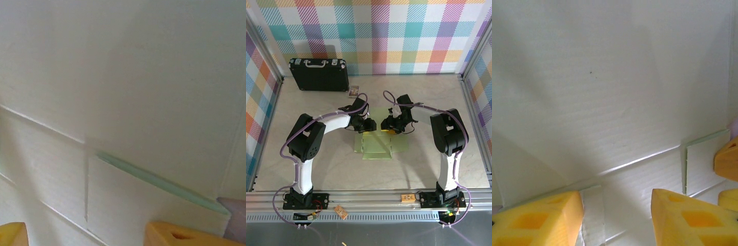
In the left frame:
how far left right up down to get on the card @ (131, 51)
Answer in mm. Answer in JSON. Use signs: + is right and down.
Answer:
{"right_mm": 11, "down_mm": -56}
Find the distance between the card @ (131, 51) and the camera. Answer in mm. Answer in JSON.
Answer:
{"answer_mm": 78}
